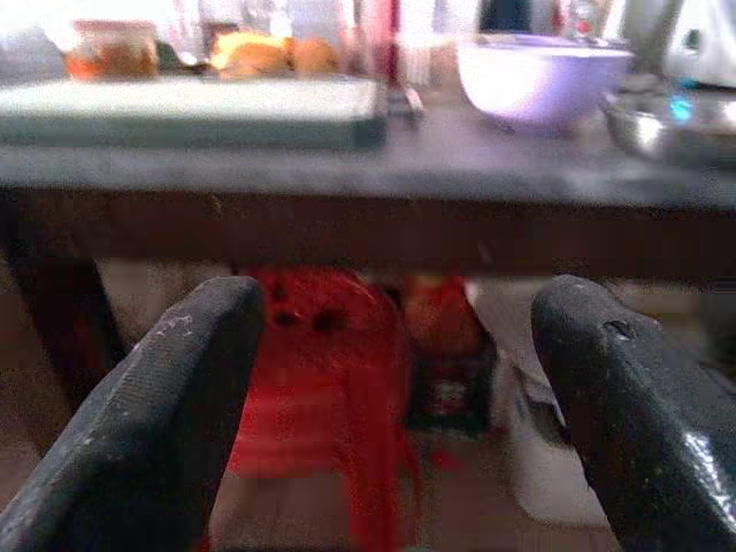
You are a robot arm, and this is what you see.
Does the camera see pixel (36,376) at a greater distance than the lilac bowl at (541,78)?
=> yes
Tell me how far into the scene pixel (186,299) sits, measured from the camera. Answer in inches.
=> 3.2 in
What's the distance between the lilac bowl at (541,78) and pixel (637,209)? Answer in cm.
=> 12.7 cm
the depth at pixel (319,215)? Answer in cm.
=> 31.1 cm
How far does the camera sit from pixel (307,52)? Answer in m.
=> 0.633 m
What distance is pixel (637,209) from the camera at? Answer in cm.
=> 29.3 cm
